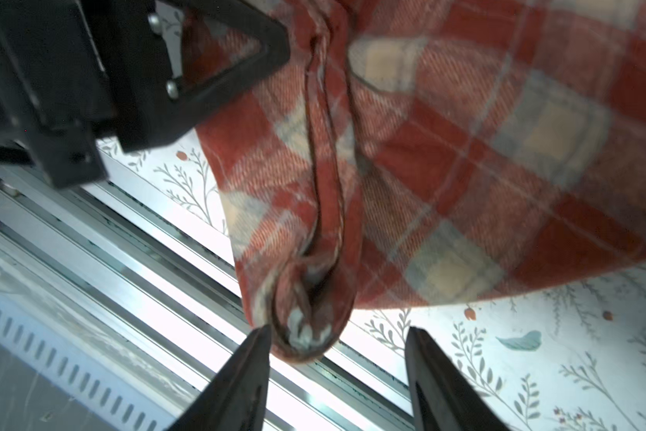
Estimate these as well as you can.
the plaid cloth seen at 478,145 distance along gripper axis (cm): 8.5
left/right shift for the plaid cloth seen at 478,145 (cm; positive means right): 7.6
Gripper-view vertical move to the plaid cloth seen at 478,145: up
